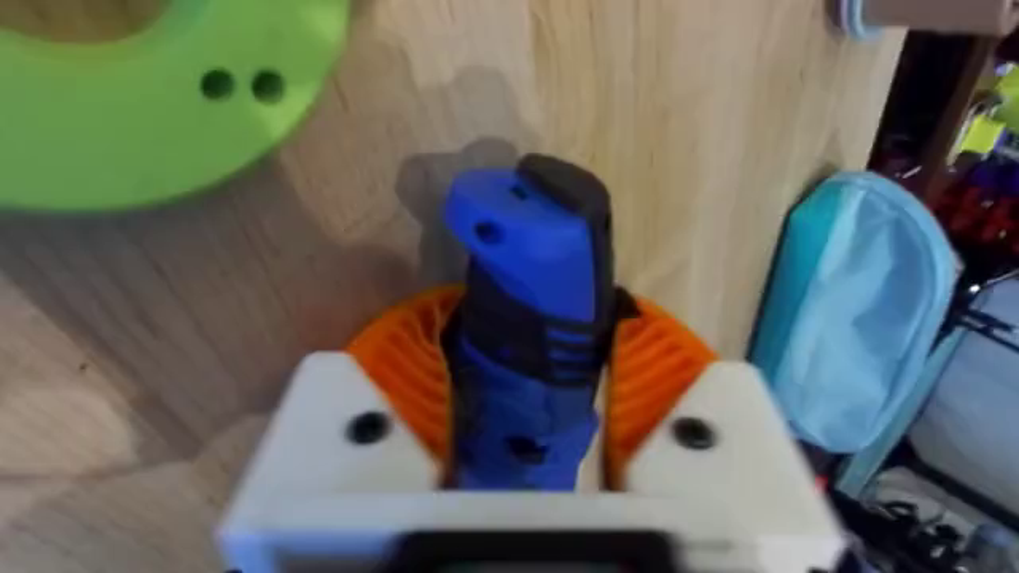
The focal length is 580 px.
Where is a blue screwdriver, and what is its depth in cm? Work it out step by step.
Pixel: (526, 271)
Edge pixels: (450, 324), (614, 320)
Size in the image = √((614 − 450)² + (324 − 320)²) = 164 px
True size ≈ 4.7 cm
Distance = focal length × true size ÷ size in the image = 580 × 4.7 ÷ 164 = 16.6 cm
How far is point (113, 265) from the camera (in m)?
0.121
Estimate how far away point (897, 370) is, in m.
0.387
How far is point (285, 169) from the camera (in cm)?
13.6
